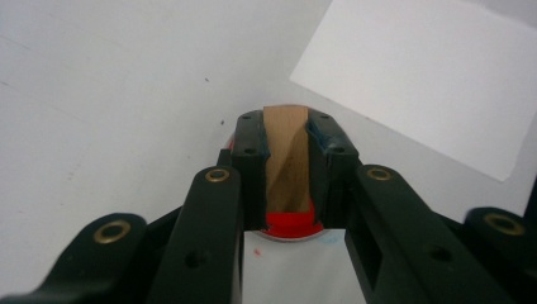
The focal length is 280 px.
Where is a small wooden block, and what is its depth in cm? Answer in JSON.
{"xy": [284, 117], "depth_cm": 10.2}
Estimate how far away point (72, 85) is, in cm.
19.2
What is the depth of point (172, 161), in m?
0.18
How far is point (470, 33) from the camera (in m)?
0.18
